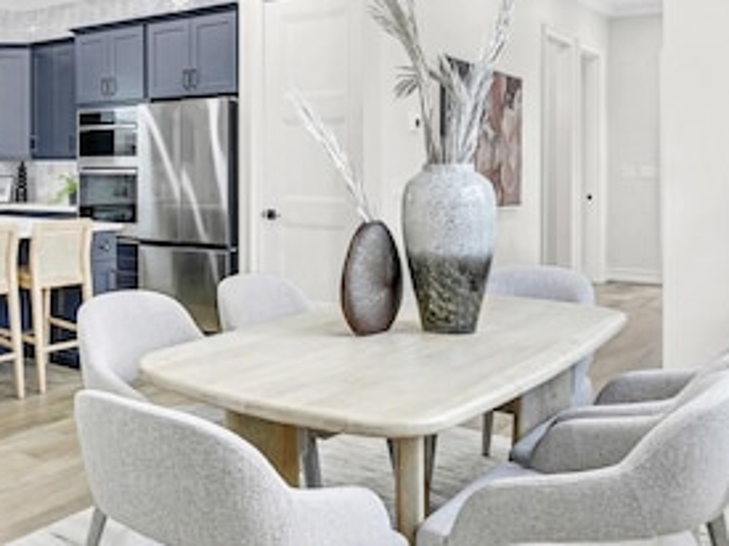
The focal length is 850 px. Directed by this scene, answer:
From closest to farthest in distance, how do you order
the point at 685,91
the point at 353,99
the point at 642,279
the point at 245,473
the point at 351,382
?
1. the point at 245,473
2. the point at 351,382
3. the point at 685,91
4. the point at 353,99
5. the point at 642,279

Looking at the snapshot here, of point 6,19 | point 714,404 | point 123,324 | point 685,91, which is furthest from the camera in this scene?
point 6,19

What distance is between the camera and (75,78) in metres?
6.66

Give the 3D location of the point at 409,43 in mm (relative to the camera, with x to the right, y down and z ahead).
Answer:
(120, -647, 2365)

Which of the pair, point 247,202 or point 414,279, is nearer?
point 414,279

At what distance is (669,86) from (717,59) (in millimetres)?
202

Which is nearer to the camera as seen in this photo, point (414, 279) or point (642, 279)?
point (414, 279)

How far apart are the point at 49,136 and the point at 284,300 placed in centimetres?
501

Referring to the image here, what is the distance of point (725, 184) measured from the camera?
3727 mm

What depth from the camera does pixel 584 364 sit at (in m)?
2.88

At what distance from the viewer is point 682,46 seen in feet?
12.3

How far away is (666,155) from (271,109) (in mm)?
2425

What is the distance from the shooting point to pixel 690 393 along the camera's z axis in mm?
1926

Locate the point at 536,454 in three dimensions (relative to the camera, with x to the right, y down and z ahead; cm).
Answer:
(40, 43, 227)

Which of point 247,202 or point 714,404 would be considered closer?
point 714,404

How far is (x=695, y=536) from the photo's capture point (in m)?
1.96

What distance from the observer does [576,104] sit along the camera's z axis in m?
8.20

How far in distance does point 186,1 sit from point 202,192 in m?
1.88

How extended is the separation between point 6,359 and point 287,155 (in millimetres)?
2087

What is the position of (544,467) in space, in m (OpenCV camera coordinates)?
(0.41, 0.46, 2.23)

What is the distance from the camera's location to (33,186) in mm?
7495

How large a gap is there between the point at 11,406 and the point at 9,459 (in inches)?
30.1

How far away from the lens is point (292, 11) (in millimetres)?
5168
